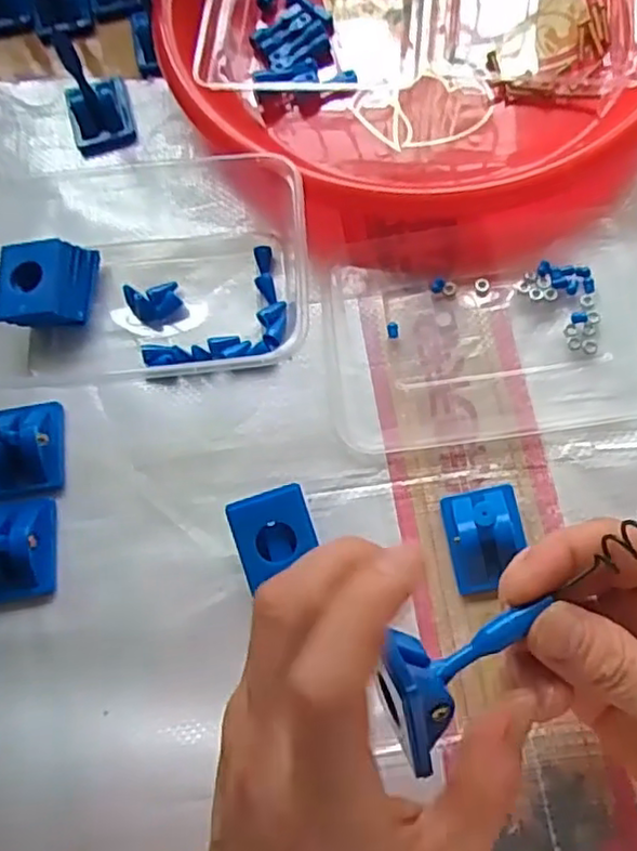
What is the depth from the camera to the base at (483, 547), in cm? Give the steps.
Opposite edges: (468, 491), (492, 593)
True size across the line of sight ≈ 4.6 cm
Apparent size = √((492 - 468)² + (593 - 491)²) = 105 px
Focal length ≈ 700 px
Distance = focal length · true size / apparent size = 700 · 4.6 / 105 = 30.7 cm
